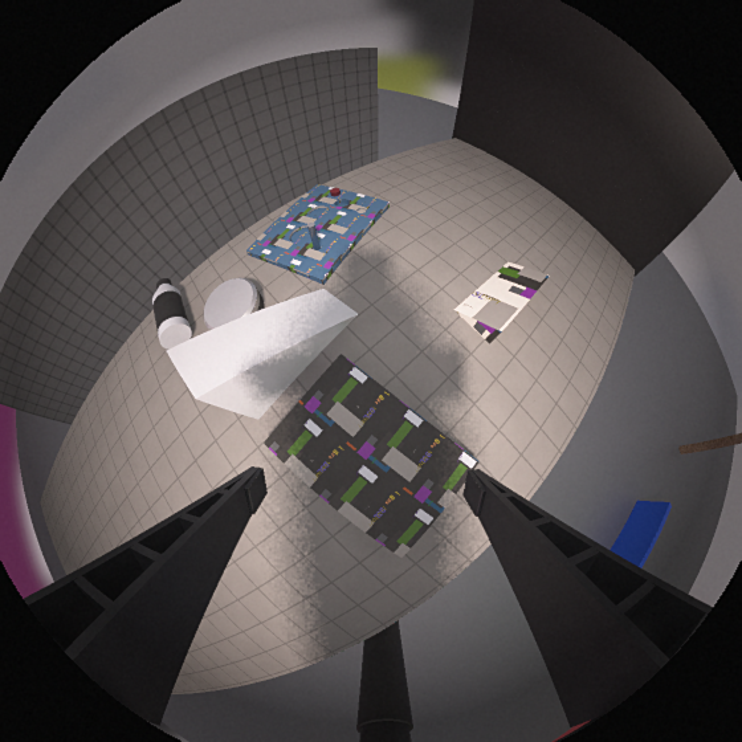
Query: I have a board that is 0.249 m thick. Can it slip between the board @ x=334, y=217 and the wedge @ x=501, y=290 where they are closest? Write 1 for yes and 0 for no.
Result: 0
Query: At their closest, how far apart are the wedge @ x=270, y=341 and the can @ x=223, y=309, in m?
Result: 0.029
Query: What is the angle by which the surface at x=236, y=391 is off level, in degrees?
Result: 90
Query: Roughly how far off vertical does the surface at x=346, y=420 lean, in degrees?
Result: 90
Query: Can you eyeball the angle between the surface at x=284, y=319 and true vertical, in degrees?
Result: 56
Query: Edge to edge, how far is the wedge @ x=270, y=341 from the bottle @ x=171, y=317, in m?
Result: 0.107
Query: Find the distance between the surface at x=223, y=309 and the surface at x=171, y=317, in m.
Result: 0.086
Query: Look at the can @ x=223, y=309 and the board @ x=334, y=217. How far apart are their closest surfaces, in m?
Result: 0.051
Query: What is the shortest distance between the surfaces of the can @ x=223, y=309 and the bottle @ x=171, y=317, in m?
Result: 0.031
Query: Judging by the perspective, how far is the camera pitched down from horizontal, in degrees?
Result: 73
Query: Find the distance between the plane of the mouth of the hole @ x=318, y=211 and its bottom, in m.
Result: 0.005
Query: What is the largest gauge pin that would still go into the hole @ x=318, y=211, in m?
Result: 0.035
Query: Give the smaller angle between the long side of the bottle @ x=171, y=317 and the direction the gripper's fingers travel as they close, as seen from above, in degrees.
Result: 53
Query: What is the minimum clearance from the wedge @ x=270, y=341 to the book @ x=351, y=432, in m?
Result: 0.027
